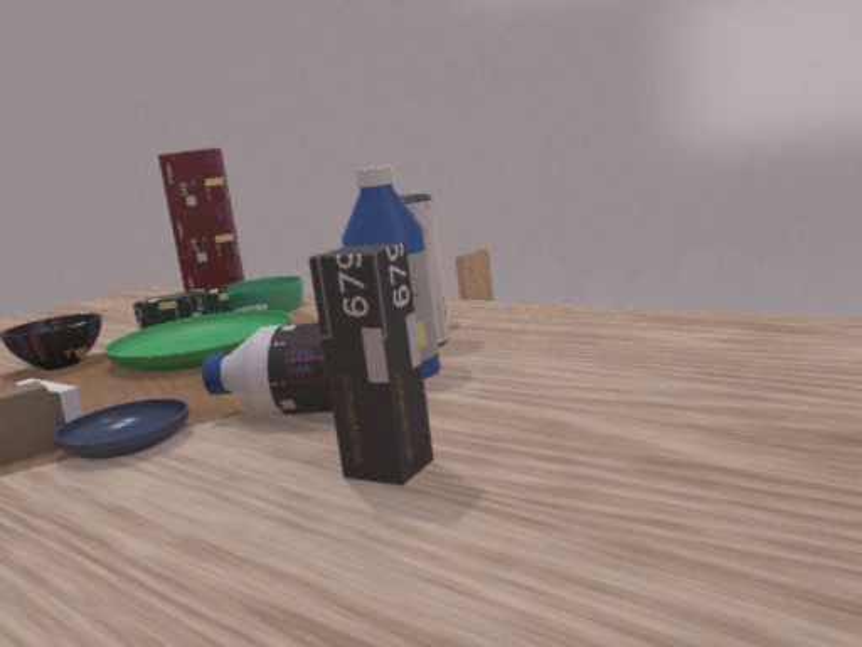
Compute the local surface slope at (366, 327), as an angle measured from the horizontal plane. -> 90°
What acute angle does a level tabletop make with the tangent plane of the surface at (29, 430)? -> 90°
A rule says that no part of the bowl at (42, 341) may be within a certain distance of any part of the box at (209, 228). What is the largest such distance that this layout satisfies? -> 18 centimetres
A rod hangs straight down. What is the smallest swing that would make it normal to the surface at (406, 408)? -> 90°
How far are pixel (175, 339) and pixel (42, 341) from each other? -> 13 centimetres
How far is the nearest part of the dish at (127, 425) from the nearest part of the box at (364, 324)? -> 15 centimetres
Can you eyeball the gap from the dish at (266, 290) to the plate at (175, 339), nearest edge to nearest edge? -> 5 centimetres
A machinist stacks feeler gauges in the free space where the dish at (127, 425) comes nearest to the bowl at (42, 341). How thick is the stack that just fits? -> 23 centimetres
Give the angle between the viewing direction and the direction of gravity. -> 77°
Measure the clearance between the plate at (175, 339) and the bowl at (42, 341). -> 2 centimetres
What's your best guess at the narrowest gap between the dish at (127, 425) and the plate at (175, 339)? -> 12 centimetres
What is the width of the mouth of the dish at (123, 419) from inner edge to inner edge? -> 8 centimetres
